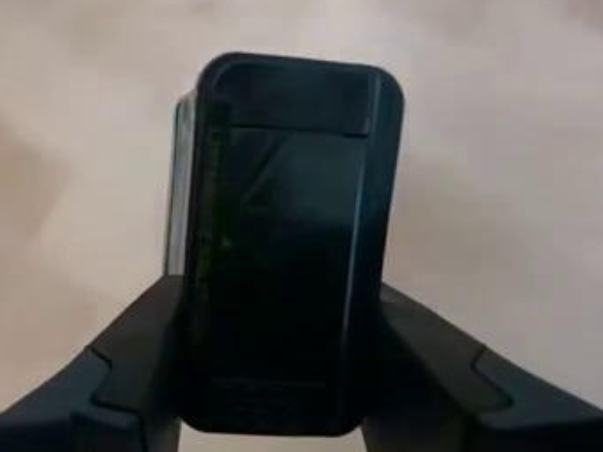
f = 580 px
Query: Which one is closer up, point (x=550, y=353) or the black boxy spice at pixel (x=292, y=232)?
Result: black boxy spice at pixel (x=292, y=232)
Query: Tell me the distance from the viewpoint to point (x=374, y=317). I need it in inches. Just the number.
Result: 3.6
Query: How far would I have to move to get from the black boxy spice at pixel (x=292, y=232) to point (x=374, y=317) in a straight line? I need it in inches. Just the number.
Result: 0.8
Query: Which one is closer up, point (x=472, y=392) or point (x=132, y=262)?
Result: point (x=472, y=392)
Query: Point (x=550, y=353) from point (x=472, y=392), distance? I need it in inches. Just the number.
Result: 8.2
